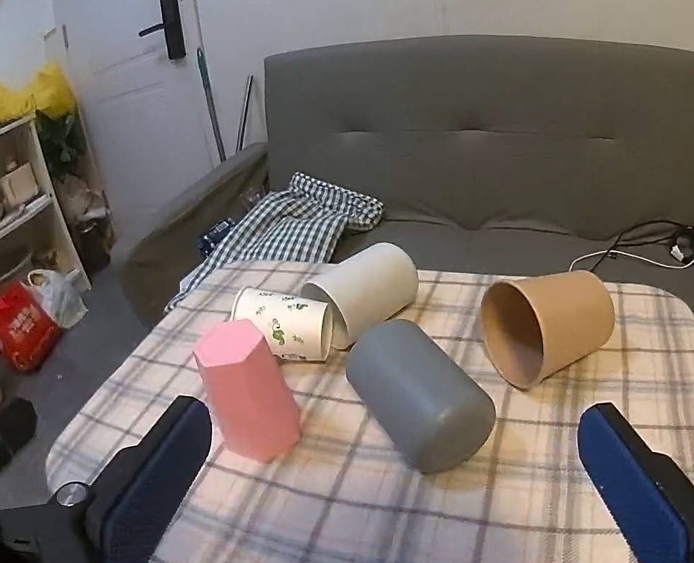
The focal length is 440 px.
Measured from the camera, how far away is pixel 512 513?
24.3cm

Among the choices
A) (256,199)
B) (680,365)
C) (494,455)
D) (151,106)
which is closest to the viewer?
(494,455)

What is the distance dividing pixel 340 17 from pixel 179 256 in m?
0.741

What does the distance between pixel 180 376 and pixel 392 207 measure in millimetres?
781

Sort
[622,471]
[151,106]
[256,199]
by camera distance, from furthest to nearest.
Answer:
[151,106]
[256,199]
[622,471]

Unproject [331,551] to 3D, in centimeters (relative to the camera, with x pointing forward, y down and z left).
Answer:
(24.4, 17.1, 1.4)

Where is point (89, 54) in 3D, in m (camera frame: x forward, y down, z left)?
(1.472, -0.947, 1.133)

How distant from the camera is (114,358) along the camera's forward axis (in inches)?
51.32

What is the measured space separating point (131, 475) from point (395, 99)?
1031 millimetres

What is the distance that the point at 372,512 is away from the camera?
0.867 ft

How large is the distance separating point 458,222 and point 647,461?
992 mm

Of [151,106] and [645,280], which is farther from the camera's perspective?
[151,106]

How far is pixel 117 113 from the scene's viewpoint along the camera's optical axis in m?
1.567

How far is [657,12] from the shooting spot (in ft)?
2.223

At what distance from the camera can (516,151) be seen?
897mm

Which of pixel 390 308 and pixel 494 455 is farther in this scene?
pixel 390 308

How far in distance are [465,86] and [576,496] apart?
88.4cm

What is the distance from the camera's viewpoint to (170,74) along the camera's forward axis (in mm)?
1358

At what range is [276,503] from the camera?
280 millimetres

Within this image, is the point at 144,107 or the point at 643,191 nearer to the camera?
the point at 643,191

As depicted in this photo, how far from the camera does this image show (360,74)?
0.995 metres

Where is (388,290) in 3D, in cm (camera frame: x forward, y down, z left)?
(40.8, 0.8, -3.8)

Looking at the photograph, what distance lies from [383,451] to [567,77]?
0.855 metres
